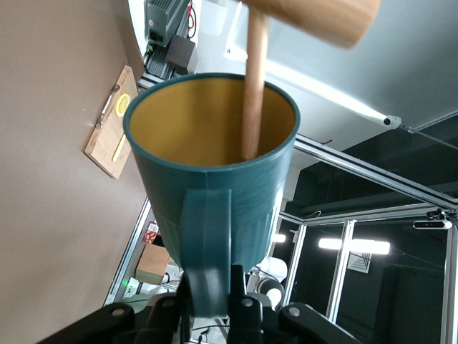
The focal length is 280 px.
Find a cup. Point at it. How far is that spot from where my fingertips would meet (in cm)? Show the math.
Where the fingertips would meet: at (213, 280), depth ≈ 16.4 cm
Cup: at (215, 201), depth ≈ 9.8 cm
Ahead = object depth - fingertip depth = 9.8 - 16.4 = -6.6 cm
Right of the fingertips ≈ 0.5 cm
Down from the fingertips ≈ -5.3 cm
Total distance = √(ahead² + right² + down²) = √((-6.6)² + 0.5² + (-5.3)²) = 8.5 cm
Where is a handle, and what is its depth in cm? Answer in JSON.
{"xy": [258, 21], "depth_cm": 11.8}
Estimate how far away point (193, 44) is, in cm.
84.1
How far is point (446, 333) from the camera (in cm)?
85.9
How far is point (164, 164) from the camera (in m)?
0.098
